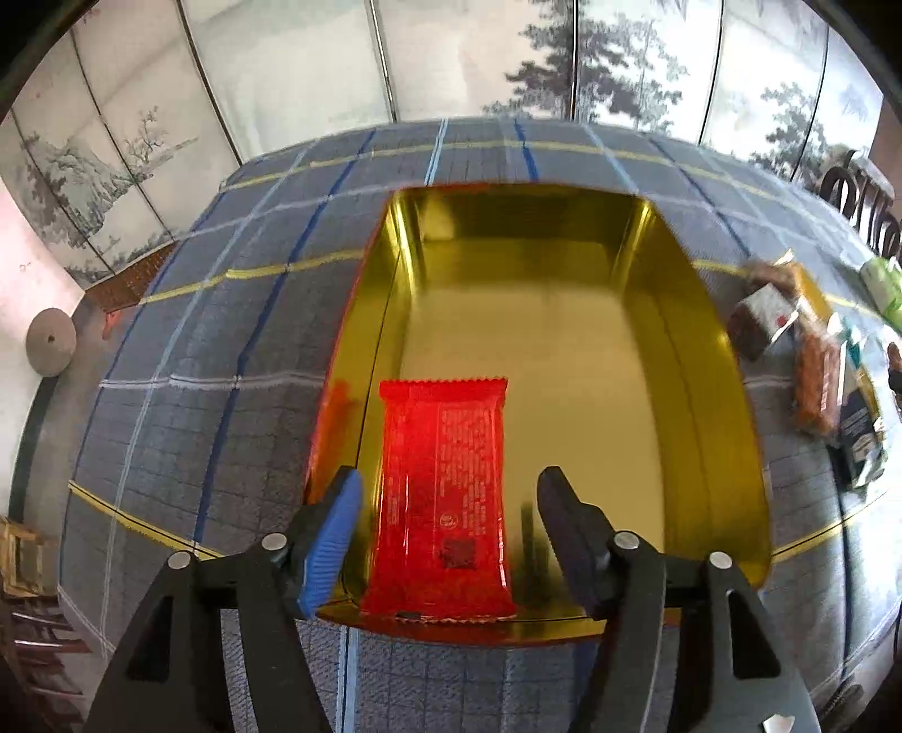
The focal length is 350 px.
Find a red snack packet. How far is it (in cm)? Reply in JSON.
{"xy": [443, 499], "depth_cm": 13.5}
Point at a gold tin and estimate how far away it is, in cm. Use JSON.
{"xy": [564, 360], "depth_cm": 18.0}
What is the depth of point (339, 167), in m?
0.341
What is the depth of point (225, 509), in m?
0.152
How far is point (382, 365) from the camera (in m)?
0.183
